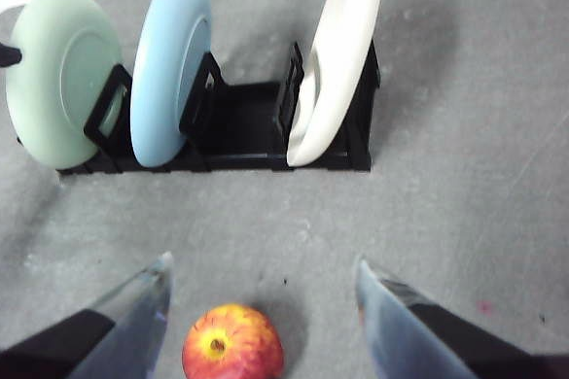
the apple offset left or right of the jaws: 2.2 centimetres to the left
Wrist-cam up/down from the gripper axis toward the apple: Down
